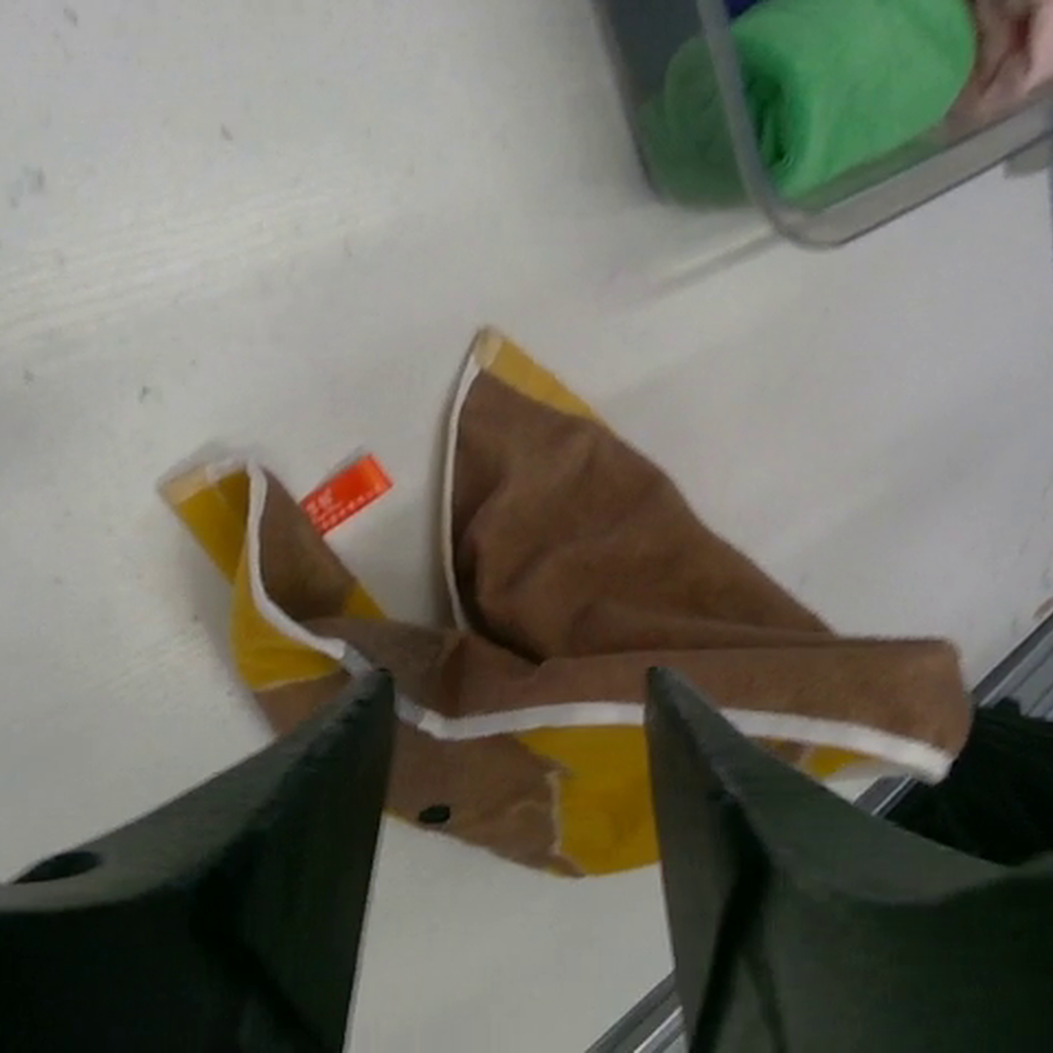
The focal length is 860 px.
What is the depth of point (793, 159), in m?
0.313
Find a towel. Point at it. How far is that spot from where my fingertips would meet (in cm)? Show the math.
Where the fingertips would meet: pixel (521, 675), depth ≈ 14.8 cm
Towel: pixel (586, 575), depth ≈ 32.3 cm
Forward = object depth - fingertip depth = 32.3 - 14.8 = 17.5 cm
Right of the fingertips ≈ 1.5 cm
Down from the fingertips ≈ -0.9 cm
Straight-line distance = √(forward² + right² + down²) = √(17.5² + 1.5² + (-0.9)²) = 17.6 cm
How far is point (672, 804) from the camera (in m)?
0.112
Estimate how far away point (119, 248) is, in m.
0.265
